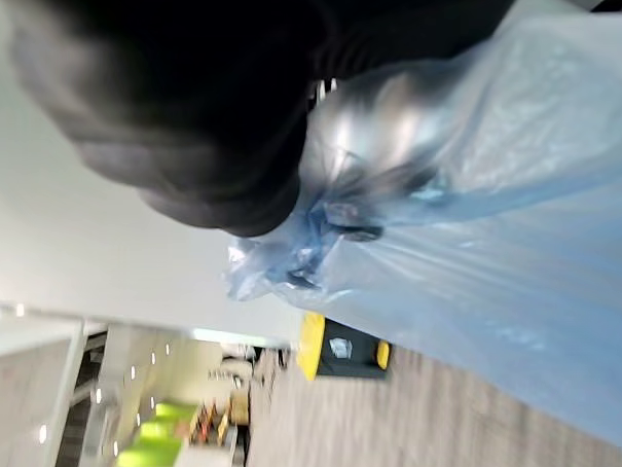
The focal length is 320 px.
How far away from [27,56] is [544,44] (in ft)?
0.34

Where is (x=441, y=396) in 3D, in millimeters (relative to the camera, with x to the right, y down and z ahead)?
(413, 517, 1032)

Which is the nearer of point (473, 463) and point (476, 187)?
point (476, 187)

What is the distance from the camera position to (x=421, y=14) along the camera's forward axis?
0.229ft

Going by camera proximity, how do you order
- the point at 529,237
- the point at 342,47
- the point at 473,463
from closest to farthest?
the point at 342,47 → the point at 529,237 → the point at 473,463

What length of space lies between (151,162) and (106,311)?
5.981 feet

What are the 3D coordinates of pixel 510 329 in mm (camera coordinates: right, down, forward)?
(63, 31, 106)

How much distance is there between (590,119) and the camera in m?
0.08

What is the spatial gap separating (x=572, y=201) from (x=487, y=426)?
3.372 feet

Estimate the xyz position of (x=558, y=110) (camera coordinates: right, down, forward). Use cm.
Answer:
(6.0, -3.0, 8.4)

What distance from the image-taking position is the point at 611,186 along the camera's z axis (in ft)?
0.28

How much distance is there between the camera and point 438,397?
41.16 inches

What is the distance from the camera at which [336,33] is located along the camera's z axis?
0.07 metres

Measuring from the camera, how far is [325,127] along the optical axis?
0.09 m

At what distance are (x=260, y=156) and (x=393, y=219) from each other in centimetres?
6.9

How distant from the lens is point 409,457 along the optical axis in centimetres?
108.8

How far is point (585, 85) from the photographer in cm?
8.2

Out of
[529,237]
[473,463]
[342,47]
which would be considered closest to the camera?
[342,47]

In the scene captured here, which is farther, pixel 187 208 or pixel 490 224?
pixel 490 224

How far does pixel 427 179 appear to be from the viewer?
0.307 feet

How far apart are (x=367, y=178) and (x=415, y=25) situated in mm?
37

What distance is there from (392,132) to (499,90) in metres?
0.03

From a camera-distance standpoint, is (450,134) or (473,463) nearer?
(450,134)
